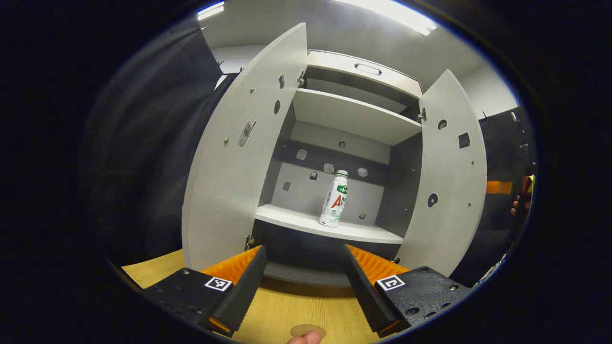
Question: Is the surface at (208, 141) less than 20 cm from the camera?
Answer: Yes

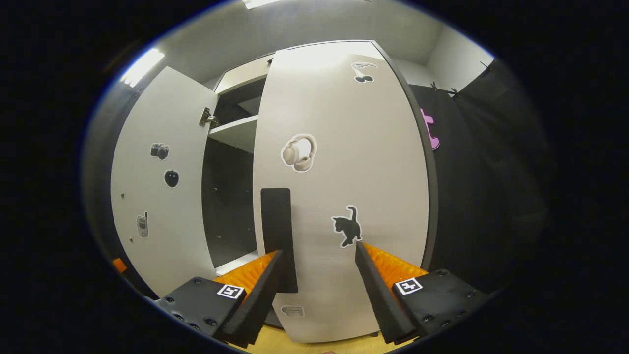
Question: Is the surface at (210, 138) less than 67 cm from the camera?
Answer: Yes

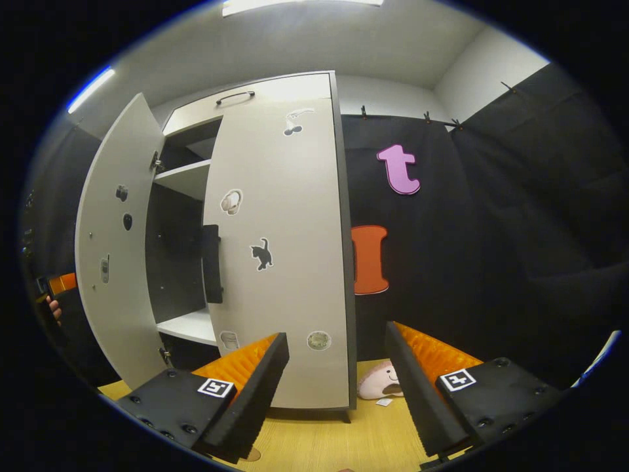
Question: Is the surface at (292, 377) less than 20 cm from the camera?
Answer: No

